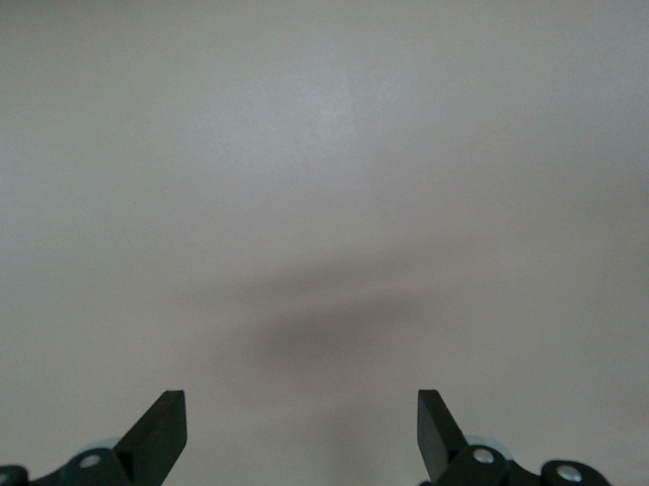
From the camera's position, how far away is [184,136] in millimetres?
522

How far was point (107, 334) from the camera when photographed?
56.9cm

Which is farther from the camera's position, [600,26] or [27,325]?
[27,325]

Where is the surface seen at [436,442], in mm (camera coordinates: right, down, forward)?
(34, 60, 120)

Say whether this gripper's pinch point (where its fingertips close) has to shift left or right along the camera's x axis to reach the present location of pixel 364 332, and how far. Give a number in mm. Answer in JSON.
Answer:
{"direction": "right", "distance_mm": 64}

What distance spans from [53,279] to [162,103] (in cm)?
29.5

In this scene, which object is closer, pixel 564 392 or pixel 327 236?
pixel 327 236

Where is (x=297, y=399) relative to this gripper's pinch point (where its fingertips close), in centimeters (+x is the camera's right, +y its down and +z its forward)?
(-3.5, 16.8, 42.8)

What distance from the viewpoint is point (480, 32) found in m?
0.505

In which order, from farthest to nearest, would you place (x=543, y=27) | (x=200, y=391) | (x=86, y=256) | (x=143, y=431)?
1. (x=200, y=391)
2. (x=86, y=256)
3. (x=543, y=27)
4. (x=143, y=431)

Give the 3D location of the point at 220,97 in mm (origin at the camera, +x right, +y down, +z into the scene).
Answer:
(-141, -197, 514)

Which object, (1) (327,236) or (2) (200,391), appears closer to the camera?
(1) (327,236)

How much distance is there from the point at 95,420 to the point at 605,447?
79.1 cm

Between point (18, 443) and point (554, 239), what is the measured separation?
33.56 inches

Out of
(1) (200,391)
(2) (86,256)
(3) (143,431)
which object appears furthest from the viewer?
(1) (200,391)

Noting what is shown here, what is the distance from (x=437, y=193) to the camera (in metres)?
0.540

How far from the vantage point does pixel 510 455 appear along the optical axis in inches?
23.95

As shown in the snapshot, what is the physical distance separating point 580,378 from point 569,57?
46.1 cm

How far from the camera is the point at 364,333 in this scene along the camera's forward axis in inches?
22.64

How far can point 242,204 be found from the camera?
0.539 m

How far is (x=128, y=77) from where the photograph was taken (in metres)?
0.508

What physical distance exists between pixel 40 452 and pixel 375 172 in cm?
66.0

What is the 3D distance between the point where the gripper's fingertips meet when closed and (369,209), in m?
0.401

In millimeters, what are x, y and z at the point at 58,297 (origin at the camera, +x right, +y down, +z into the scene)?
(-386, 71, 558)

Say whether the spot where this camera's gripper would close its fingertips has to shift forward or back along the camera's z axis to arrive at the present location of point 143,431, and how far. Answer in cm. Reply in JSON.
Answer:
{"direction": "back", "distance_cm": 4.6}

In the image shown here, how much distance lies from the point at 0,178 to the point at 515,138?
700mm

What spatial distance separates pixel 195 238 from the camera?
547 millimetres
